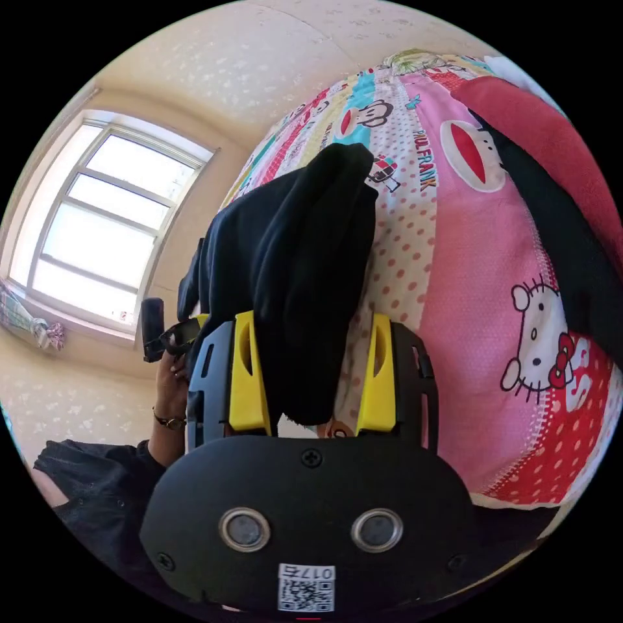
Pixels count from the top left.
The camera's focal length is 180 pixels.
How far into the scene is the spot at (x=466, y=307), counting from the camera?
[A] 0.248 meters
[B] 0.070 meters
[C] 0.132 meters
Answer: C
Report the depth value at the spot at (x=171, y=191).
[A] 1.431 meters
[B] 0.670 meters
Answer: A
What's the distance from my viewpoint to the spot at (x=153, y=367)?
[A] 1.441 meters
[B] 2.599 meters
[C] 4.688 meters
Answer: A
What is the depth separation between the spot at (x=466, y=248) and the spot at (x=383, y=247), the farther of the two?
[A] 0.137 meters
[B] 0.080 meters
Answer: B
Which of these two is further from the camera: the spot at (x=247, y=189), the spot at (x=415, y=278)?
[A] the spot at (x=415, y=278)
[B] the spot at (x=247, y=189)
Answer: B
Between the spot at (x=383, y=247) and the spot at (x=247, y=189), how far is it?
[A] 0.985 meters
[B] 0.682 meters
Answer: A
